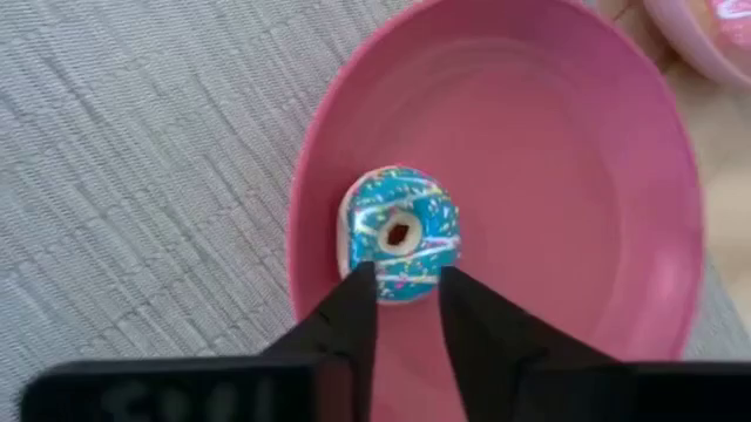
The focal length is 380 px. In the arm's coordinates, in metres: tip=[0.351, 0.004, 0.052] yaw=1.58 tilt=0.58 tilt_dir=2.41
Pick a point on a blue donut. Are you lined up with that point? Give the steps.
Blue donut: pixel (400, 235)
Going straight down, the gripper lands at: (383, 274)
Error right in the image ≈ 0.009 m
Error up in the image ≈ 0.013 m
Image right, in the arm's axes = (cos(yaw), sin(yaw)) = (cos(1.58), sin(1.58)) = (-0.009, 1.000)
Image up, in the arm's axes = (-sin(yaw), cos(yaw)) = (-1.000, -0.009)
Move = error right * image right + error up * image up = 0.009 * (-0.009, 1.000) + 0.013 * (-1.000, -0.009) = (-0.013, 0.009) m
Goal = tip + move = (0.351, 0.004) + (-0.013, 0.009) = (0.338, 0.013) m
Length of the move = sqrt((-0.013)^2 + 0.009^2) = 0.016 m
Lined up (within 0.02 m)? 0.016 < 0.02, so yes
